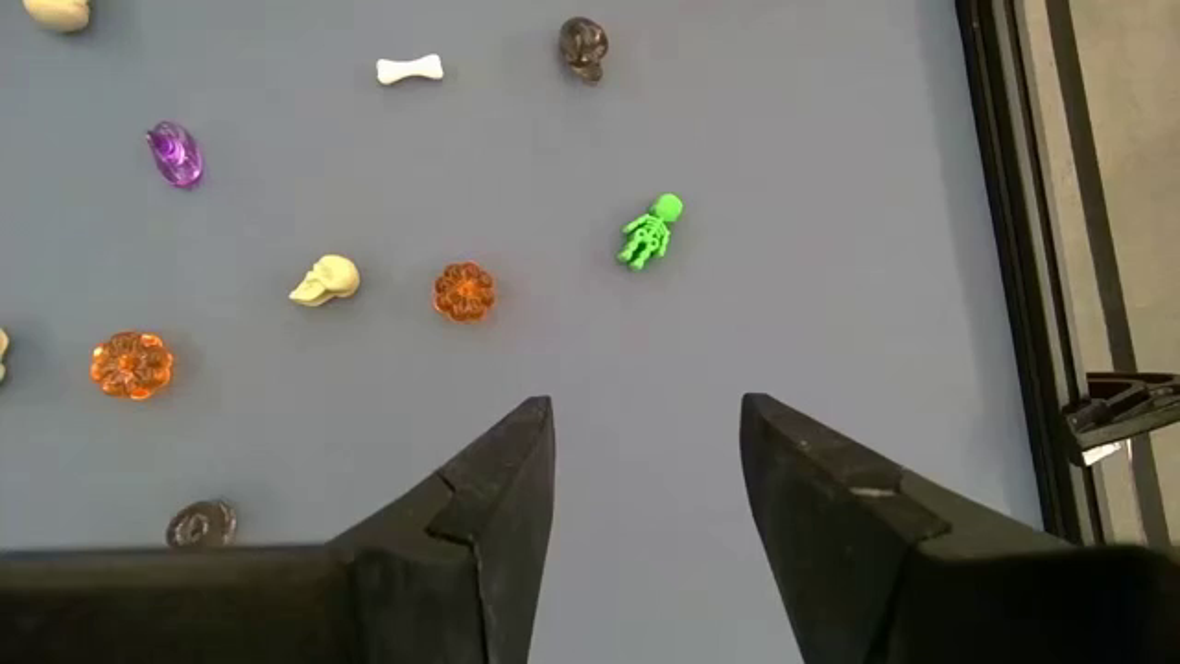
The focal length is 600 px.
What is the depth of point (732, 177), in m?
0.269
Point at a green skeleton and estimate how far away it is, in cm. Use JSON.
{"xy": [646, 229], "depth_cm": 24.8}
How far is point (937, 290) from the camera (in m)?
0.292
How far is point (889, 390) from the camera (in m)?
0.282
